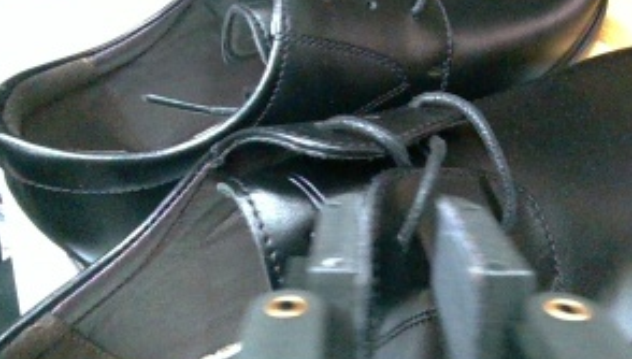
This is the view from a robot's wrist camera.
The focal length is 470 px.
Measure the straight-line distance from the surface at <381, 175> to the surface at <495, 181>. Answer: 3.3 cm
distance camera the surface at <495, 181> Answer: 11.0 cm
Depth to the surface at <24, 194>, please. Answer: 15.8 cm
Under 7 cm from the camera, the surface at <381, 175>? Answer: no
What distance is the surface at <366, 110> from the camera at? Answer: 16.0 cm
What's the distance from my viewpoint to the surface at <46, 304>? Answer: 12.2 cm
